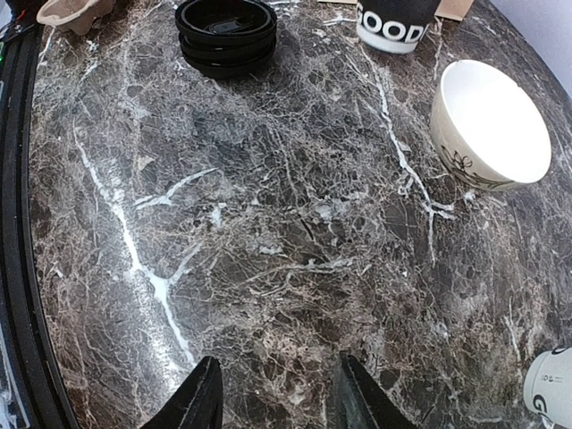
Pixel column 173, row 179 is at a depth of twenty-three centimetres.
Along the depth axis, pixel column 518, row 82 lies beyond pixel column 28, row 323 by ten centimetres.
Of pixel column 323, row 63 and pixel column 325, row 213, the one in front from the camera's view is pixel column 325, row 213.
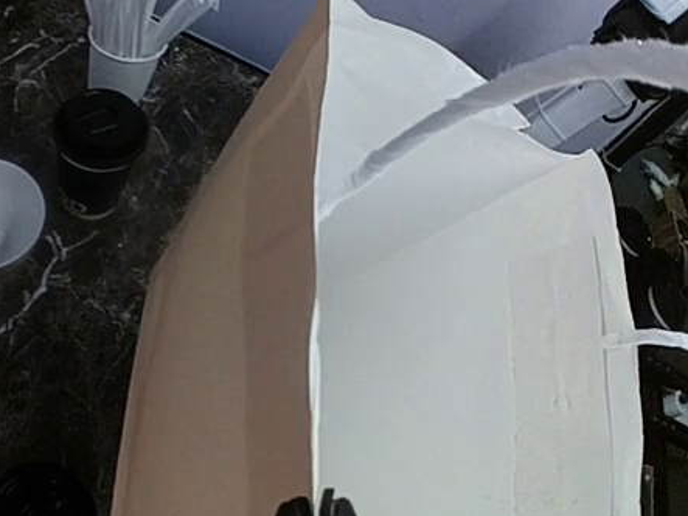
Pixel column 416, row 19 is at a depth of seventy centimetres.
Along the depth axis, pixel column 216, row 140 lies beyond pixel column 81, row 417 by twenty-two centimetres.
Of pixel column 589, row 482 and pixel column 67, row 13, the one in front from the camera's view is pixel column 589, row 482.
